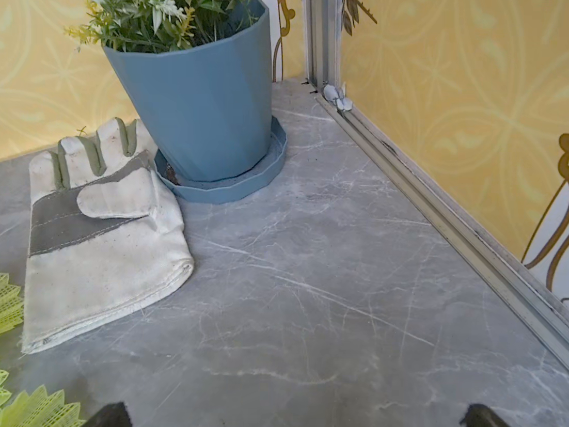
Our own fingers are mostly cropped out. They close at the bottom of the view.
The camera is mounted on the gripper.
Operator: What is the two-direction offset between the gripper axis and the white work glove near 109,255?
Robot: In the end effector's frame, pointing the fingers straight at the white work glove near 109,255 calls for a shift of 0.154 m to the left and 0.066 m down.
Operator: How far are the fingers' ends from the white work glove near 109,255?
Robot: That's about 0.254 m.
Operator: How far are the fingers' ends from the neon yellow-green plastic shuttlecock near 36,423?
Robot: That's about 0.172 m.
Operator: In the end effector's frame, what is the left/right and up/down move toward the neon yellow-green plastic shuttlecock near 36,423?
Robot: It's 0.137 m to the left and 0.086 m down in the gripper's frame.
